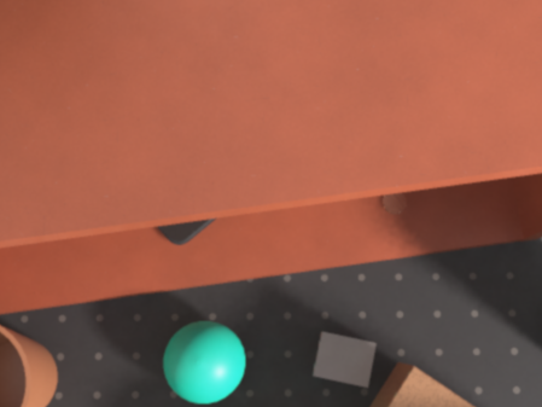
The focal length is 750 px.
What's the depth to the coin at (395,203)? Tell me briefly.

Estimated at 55.9 centimetres.

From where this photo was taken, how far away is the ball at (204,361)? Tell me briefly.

Somewhere near 50.4 centimetres.

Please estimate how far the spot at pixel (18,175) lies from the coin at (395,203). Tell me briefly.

The distance is about 33.1 centimetres.

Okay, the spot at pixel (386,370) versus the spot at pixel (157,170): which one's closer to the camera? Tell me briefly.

I'd say the spot at pixel (157,170).

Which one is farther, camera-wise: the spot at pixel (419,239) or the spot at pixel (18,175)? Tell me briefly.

The spot at pixel (419,239) is the more distant one.

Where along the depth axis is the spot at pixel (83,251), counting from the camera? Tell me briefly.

That's 56.5 centimetres.

